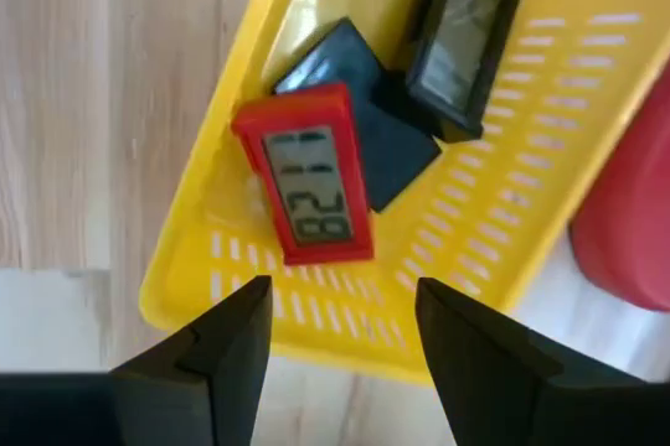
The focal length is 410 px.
- Width across the digit display, please. I need it in millimetres. Use a full sentence.
- To grasp the digit display, the gripper must open about 21 mm.
- Estimate depth: the digit display. I need it in millimetres. Use a full sentence.
- By my estimate, the digit display is 131 mm from the camera.
- depth of the dark grey block at [463, 52]
I need it in millimetres. Use a full sentence.
- From the lens, the dark grey block at [463, 52] is about 132 mm away.
- The dark grey block at [463, 52] to the black block at [367, 122], how far, in millimetres? Use a full sentence.
- The distance from the dark grey block at [463, 52] to the black block at [367, 122] is 38 mm.
